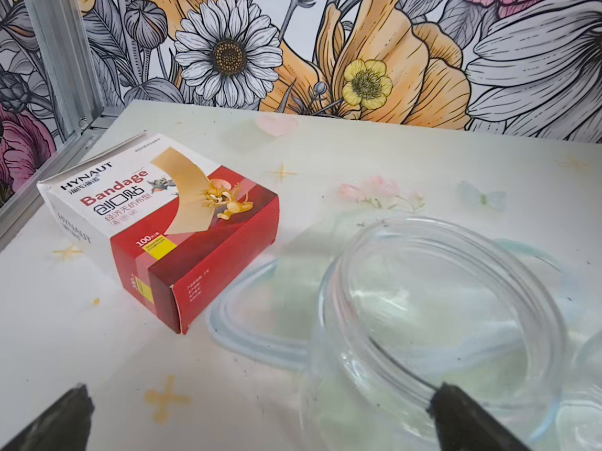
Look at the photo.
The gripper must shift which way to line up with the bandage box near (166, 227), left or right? left
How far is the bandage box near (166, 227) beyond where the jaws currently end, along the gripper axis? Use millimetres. 130 millimetres
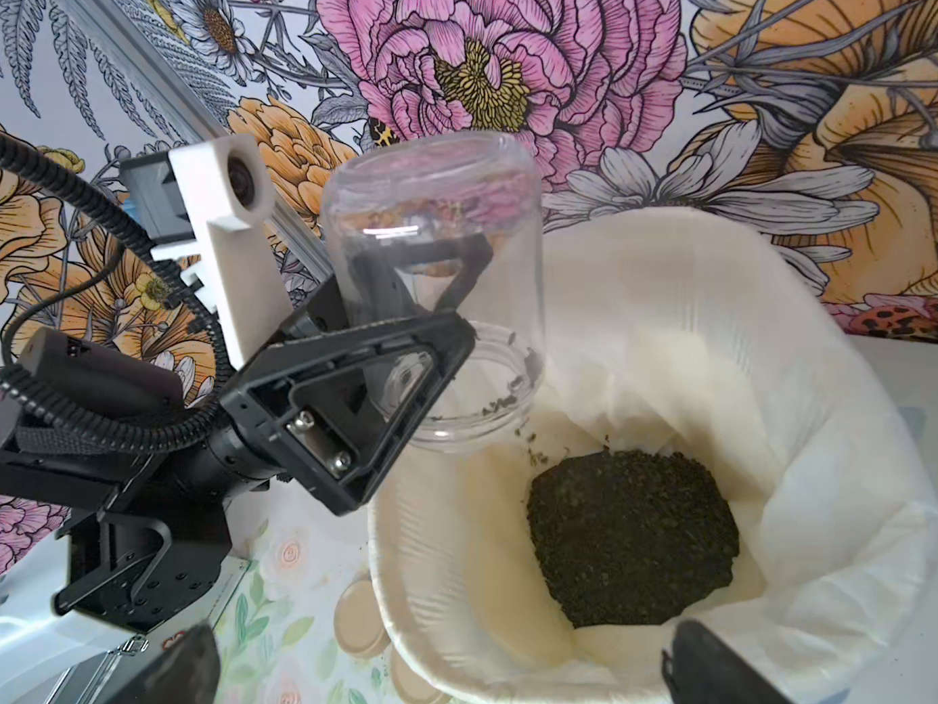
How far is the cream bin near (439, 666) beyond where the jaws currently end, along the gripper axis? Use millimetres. 78 millimetres
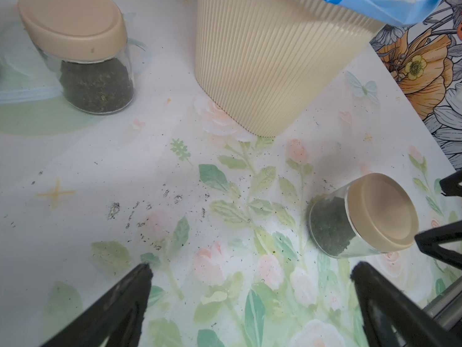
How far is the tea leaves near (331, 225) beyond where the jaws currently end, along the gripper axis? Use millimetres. 142 millimetres
